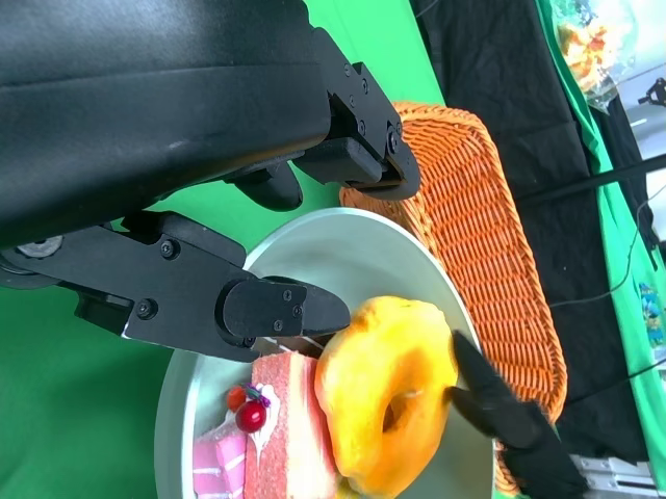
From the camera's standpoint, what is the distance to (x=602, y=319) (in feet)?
2.809

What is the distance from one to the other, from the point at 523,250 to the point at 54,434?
15.99 inches

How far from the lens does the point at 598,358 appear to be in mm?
876

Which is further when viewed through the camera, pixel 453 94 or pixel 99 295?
pixel 453 94

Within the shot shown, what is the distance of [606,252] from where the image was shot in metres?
0.818

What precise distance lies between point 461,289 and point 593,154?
0.585 metres

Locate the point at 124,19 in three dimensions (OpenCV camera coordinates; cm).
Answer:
(-3.2, -3.5, 6.0)

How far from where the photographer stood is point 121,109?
61 millimetres

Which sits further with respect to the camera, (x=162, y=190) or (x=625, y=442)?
(x=625, y=442)

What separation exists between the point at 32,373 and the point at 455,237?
38.5cm

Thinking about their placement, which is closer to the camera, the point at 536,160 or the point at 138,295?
the point at 138,295

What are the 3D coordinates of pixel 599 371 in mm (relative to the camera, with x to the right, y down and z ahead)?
(567, 265, 881)

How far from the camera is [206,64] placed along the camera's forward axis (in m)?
0.073

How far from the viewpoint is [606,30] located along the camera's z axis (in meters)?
0.788

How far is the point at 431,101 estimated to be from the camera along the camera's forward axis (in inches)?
21.39

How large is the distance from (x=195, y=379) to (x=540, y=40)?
92.3cm

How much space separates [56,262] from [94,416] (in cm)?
14.9

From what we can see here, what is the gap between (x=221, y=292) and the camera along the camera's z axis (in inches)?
4.55

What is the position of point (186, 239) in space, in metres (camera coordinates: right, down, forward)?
(-0.041, -0.003, 0.109)

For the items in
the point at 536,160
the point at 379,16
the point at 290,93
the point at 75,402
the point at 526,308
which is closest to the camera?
the point at 290,93

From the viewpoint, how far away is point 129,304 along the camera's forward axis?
0.310ft

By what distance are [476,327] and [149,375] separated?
0.338 meters

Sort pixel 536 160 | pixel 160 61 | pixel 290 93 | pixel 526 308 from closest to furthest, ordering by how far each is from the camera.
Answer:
pixel 160 61, pixel 290 93, pixel 526 308, pixel 536 160
